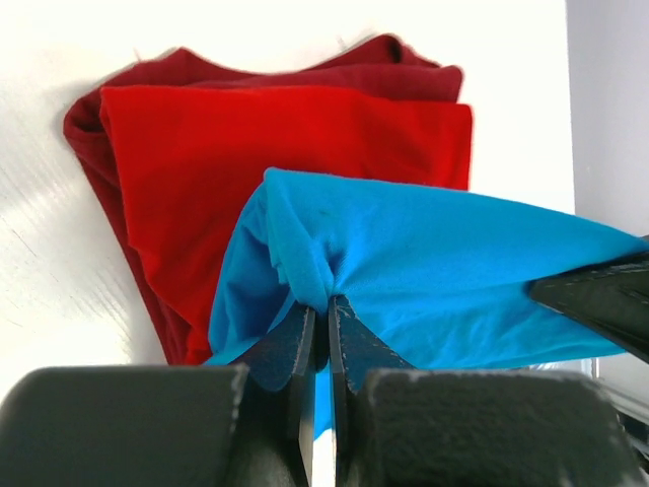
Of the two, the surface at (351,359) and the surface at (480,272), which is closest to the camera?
surface at (351,359)
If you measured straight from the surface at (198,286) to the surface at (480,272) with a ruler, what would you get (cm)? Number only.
14.0
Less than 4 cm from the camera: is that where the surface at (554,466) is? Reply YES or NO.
YES
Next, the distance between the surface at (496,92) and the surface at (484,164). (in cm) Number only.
6.6
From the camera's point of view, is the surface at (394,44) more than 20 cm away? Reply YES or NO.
YES
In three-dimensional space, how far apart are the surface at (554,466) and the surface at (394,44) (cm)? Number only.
30.4
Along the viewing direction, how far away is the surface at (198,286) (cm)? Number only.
21.1
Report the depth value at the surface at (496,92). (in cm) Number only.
36.6
